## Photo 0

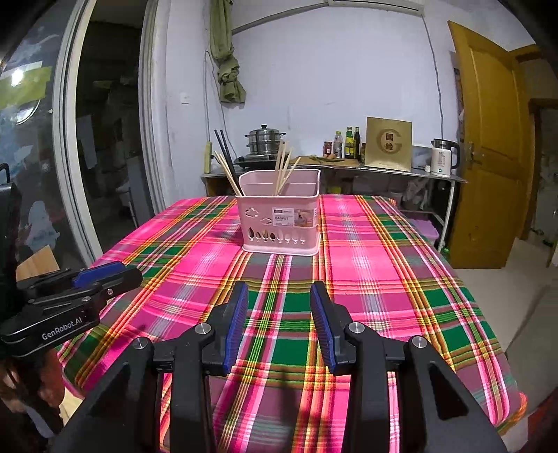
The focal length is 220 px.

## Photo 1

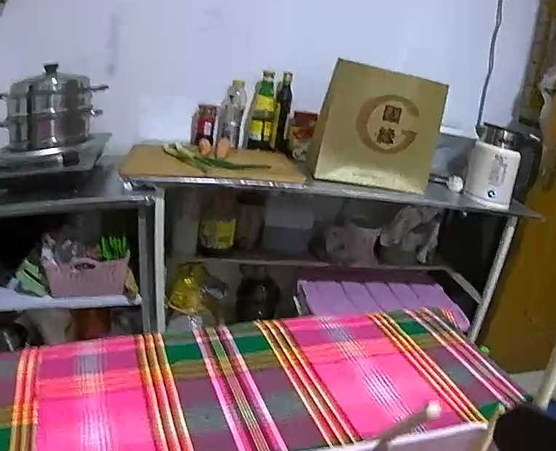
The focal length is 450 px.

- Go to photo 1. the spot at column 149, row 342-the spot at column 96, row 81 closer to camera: spot at column 149, row 342
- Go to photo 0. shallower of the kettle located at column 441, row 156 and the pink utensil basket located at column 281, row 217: pink utensil basket
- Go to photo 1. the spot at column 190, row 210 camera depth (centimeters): 136.2
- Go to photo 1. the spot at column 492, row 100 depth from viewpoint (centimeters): 156.9
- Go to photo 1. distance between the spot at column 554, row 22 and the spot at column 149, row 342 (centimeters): 186.2
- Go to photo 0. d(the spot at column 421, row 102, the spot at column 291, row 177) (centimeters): 162.0
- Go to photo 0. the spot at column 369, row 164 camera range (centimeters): 117.9
